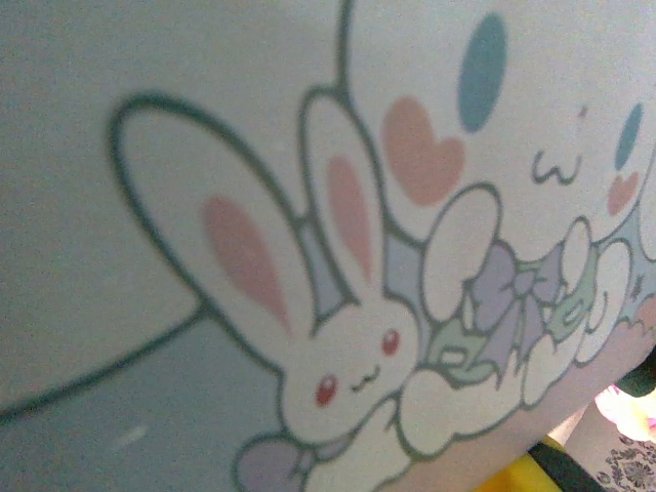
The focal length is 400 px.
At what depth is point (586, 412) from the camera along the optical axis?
56.9cm

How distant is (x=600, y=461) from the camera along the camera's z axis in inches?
21.23

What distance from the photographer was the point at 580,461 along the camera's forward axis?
0.55m

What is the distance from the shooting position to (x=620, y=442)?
53.5cm

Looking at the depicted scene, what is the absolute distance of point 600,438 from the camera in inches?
21.61

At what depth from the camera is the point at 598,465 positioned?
539 mm
